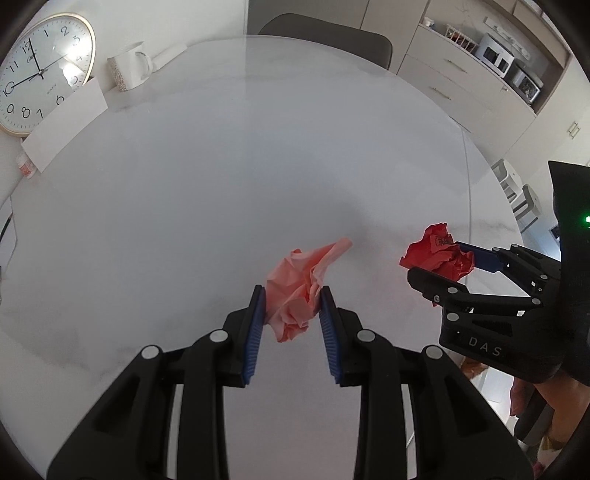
At which pixel can you see the crumpled pink paper, and how far away, in cm? It may not be in the frame, in which case answer 'n/a'. (301, 287), 11.1 cm
Is there a round white table in view? Write 1 for yes and 0 for no. 1
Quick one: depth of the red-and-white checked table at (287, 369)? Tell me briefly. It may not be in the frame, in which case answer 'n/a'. n/a
The spot at pixel (363, 283) vs the red paper at (438, 254): how much deeper into the scene is the first? Tell me briefly. It may not be in the frame, in which case answer 'n/a'. The spot at pixel (363, 283) sits 4.9 cm further back.
Give the depth of the spot at pixel (471, 148) relative to the camera. Tell me briefly. 36.9 cm.
What is the distance between the camera and the spot at pixel (318, 352)? Tell me briefly. About 17.3 cm.
